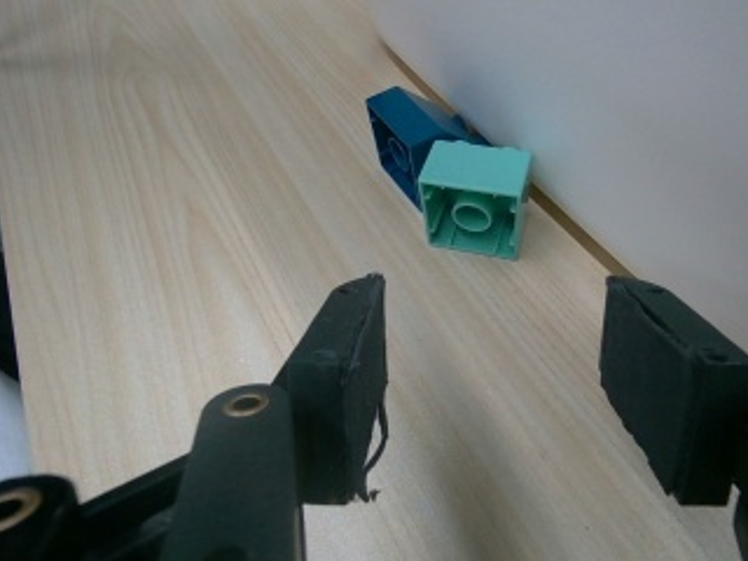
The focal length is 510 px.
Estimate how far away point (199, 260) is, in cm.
18.2
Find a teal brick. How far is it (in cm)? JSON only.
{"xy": [473, 181], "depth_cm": 15.1}
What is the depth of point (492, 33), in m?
0.15
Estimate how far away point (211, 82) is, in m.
0.24
